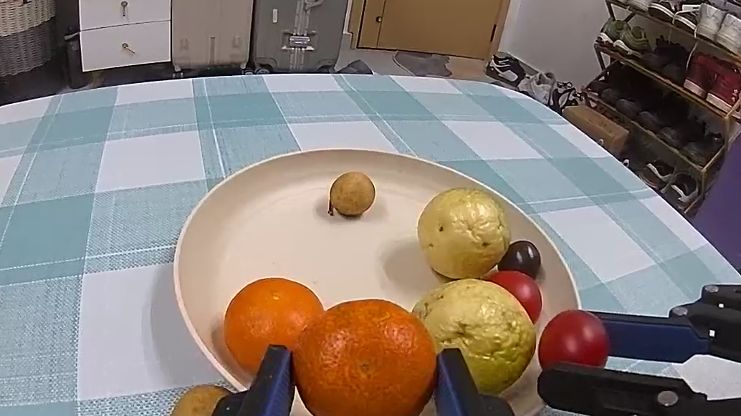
How far is the small brown longan from me, looking through this camera in cm? Round it. Number only.
28

Could a parallel gripper set to 4.8cm close around the small brown longan?
Yes

So how far away from us is the cream plate in this picture in cm? Round it. Number only.
26

How far does the large orange lie from the point of view of this shot in cm? Round it. Number only.
11

